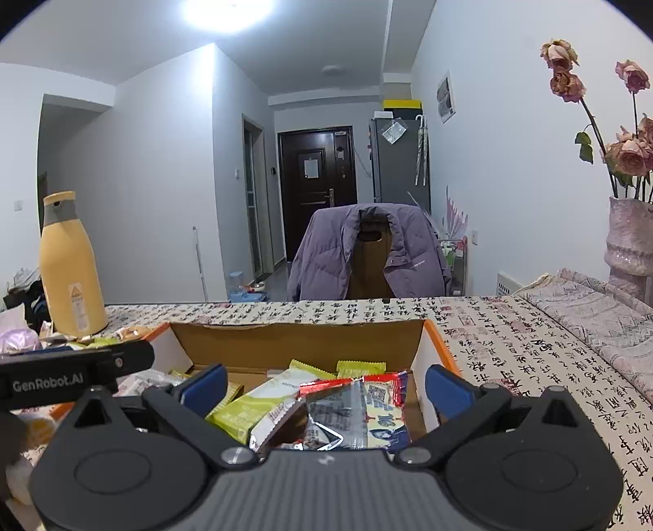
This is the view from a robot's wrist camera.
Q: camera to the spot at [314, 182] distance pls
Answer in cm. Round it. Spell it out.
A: Four hundred fifty-one centimetres.
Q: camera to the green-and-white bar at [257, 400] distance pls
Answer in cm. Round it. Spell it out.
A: Twenty-seven centimetres.
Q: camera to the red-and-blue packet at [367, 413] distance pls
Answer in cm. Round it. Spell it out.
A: Nineteen centimetres.
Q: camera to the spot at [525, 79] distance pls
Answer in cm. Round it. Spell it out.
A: Seventy-eight centimetres.
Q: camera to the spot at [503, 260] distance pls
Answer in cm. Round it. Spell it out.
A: One hundred thirty-two centimetres.
